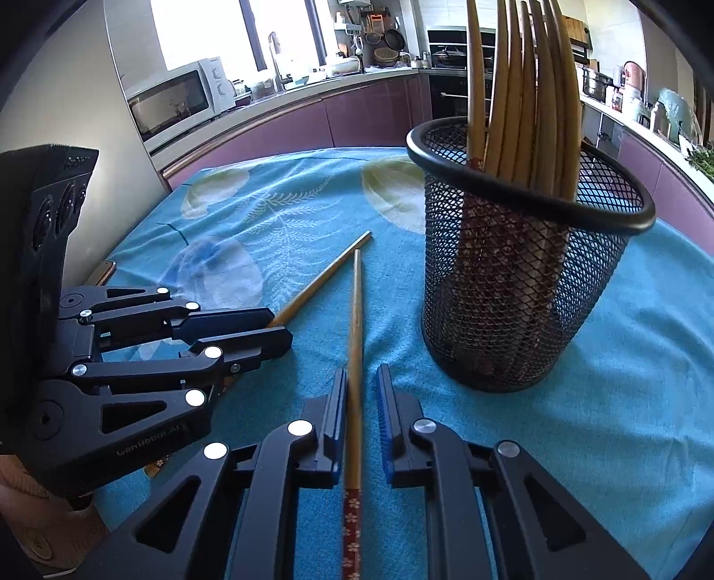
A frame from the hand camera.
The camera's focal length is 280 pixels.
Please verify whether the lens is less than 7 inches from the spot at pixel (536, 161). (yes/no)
yes
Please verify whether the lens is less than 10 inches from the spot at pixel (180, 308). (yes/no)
yes
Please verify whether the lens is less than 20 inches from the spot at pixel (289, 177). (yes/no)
yes
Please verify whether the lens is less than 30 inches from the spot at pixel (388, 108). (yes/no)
no
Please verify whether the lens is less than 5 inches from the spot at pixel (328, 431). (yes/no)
yes
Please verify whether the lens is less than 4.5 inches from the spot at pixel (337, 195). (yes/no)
no
